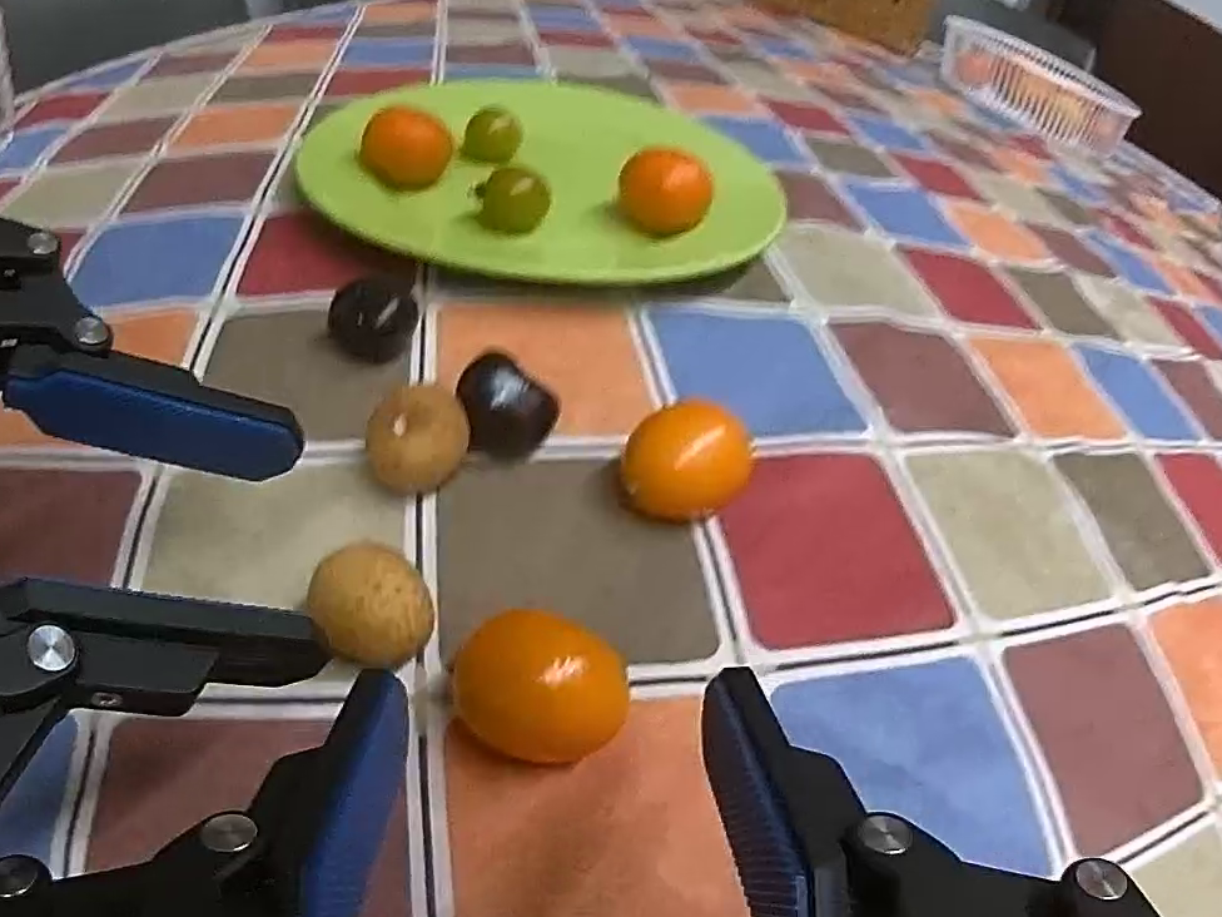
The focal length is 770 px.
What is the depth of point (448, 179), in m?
0.329
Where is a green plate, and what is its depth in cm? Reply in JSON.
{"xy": [581, 132], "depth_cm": 38.1}
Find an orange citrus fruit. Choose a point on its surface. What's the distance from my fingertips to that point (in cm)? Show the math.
Where the fingertips would meet: pixel (561, 690), depth ≈ 12.9 cm
Orange citrus fruit: pixel (540, 685), depth ≈ 14.2 cm
Ahead = object depth − fingertip depth = 14.2 − 12.9 = 1.3 cm
Right of the fingertips ≈ -0.4 cm
Down from the fingertips ≈ 0.3 cm
Distance = √(ahead² + right² + down²) = √(1.3² + (-0.4)² + 0.3²) = 1.4 cm
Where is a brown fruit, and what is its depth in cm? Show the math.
Pixel: (366, 595)
Edges: (338, 550), (405, 662)
Span in the image = √((405 − 338)² + (662 − 550)²) = 131 px
Physical span ≈ 2.8 cm
Distance from the camera = focal length × physical span ÷ span in the image = 770 × 2.8 ÷ 131 = 16.5 cm
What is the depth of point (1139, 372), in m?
0.318
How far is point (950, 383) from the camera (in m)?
0.276
